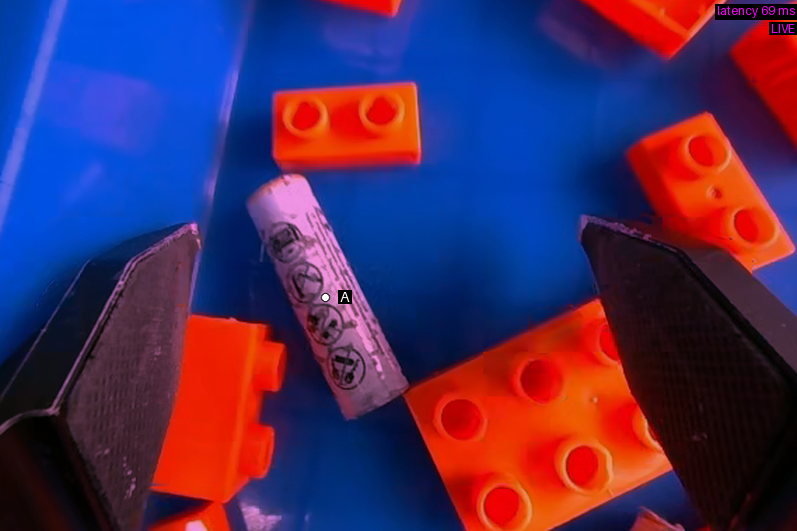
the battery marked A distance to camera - 0.110 metres
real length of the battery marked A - 0.050 metres
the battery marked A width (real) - 0.014 metres
